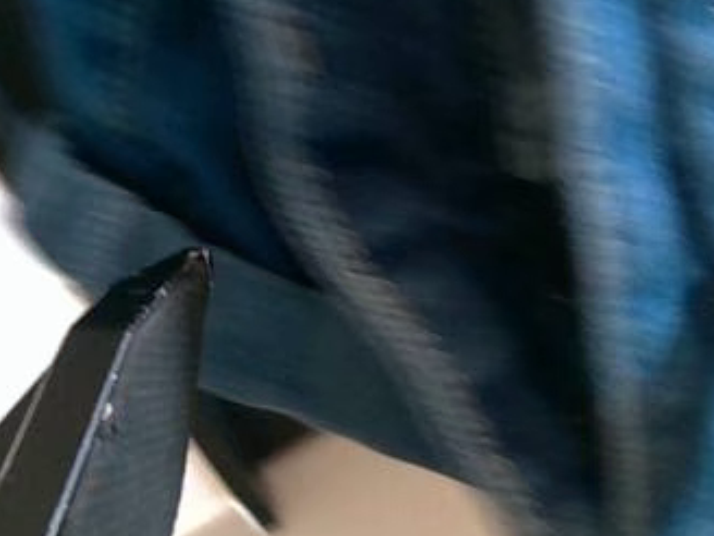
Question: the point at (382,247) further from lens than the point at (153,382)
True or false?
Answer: True

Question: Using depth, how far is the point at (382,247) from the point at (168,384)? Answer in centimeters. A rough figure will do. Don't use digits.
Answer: Three centimetres

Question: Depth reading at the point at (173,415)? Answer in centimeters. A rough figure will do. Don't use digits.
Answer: Ten centimetres

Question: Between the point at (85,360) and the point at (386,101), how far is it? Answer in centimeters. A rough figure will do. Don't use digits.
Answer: Five centimetres

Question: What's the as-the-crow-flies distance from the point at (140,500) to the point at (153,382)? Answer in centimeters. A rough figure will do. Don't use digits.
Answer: One centimetre

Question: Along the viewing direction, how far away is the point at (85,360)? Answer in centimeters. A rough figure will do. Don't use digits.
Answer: Eight centimetres

